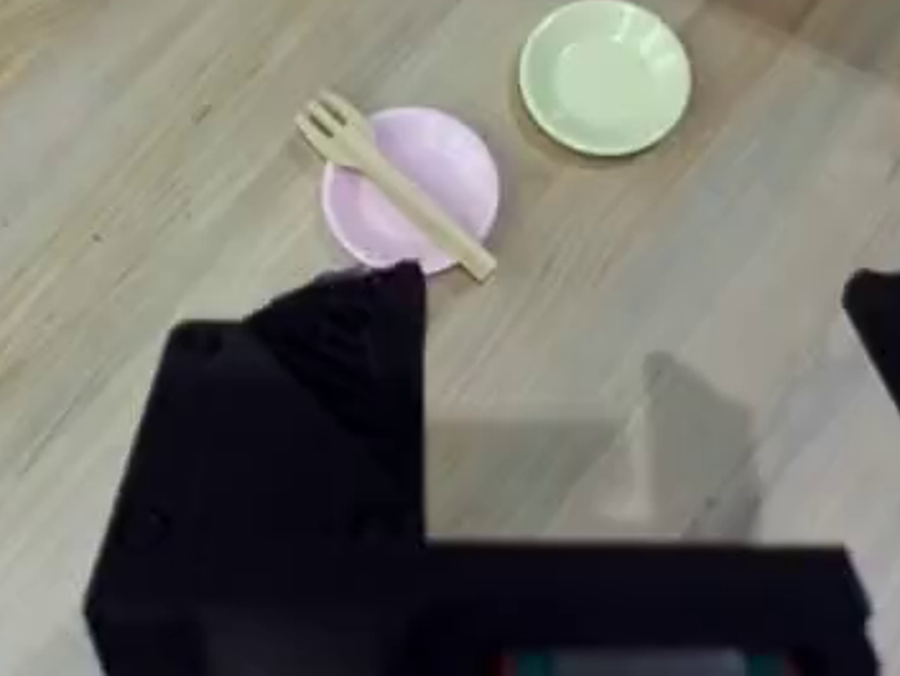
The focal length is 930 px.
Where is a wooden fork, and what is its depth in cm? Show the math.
Pixel: (330, 123)
Endpoints: (309, 103), (486, 280)
Span in the image = sqrt((486 - 309)^2 + (280 - 103)^2) = 250 px
Actual span ≈ 11.4 cm
Depth = focal length * actual span / span in the image = 930 * 11.4 / 250 = 42.4 cm
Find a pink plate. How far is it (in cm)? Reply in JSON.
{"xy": [432, 149], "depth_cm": 42.5}
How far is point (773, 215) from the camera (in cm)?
42.4
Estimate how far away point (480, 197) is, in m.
0.42
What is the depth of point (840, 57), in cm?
44.8
